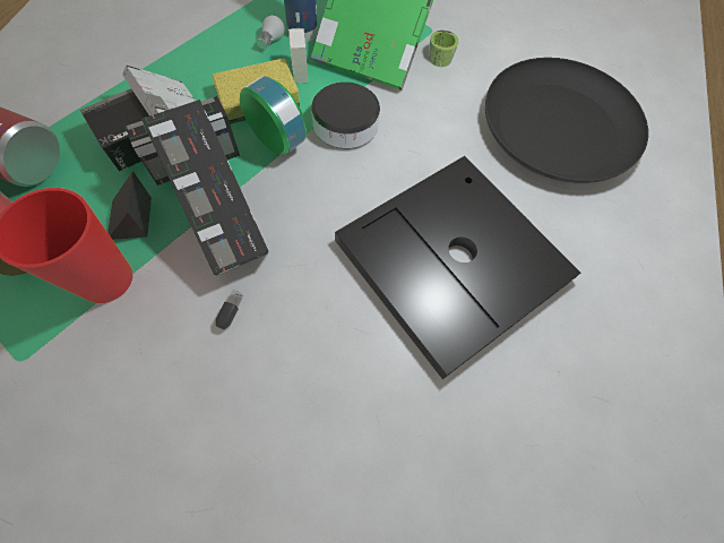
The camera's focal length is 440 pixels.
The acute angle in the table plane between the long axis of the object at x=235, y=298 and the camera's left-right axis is 70°.
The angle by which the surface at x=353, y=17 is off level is 37°.
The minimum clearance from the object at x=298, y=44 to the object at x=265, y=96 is 69 mm.
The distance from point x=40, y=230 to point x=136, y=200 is 93 mm.
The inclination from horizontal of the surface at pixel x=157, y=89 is 43°.
